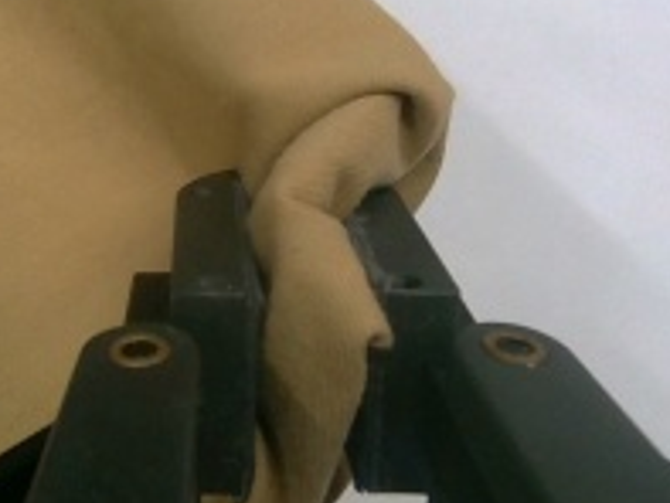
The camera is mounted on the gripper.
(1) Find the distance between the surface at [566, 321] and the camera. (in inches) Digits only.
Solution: 6.9
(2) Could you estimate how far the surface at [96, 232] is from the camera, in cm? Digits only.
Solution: 12.5
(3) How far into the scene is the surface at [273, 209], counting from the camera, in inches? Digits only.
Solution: 3.5
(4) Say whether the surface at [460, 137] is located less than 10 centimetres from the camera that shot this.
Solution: No.
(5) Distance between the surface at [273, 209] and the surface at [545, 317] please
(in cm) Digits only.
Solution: 10.3
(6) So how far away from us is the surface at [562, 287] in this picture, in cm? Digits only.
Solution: 17.9
